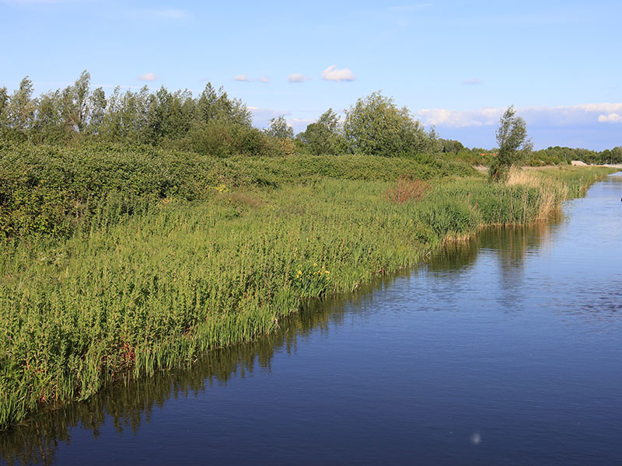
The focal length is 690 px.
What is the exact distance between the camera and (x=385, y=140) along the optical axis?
66880 mm

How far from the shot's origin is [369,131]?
69.3m

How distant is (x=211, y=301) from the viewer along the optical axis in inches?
510

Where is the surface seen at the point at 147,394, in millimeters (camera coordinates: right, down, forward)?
(-2492, 2470, 10570)

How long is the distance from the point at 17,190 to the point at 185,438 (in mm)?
11322

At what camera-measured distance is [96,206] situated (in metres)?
20.2

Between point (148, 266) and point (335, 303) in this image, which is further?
point (335, 303)

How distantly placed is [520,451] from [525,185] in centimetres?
3383

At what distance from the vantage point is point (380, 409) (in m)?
10.0

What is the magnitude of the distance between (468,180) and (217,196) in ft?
89.6

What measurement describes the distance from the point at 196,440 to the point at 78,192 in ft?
43.0

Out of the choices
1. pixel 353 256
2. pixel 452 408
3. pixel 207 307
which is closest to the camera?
pixel 452 408

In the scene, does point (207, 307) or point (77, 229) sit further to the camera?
point (77, 229)

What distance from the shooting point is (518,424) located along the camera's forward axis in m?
9.46

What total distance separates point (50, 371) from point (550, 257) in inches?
768

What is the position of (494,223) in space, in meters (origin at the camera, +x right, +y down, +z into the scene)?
(9.22, -0.49, 34.59)

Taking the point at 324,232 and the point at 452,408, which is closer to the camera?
the point at 452,408

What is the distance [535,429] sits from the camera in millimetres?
9282

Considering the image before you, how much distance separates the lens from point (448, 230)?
28.5m

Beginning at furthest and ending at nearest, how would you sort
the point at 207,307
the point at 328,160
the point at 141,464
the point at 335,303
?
the point at 328,160
the point at 335,303
the point at 207,307
the point at 141,464

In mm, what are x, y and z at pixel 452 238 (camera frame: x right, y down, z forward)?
(5965, 212, 28912)

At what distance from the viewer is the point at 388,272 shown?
21.5 metres

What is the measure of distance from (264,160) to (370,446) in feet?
121
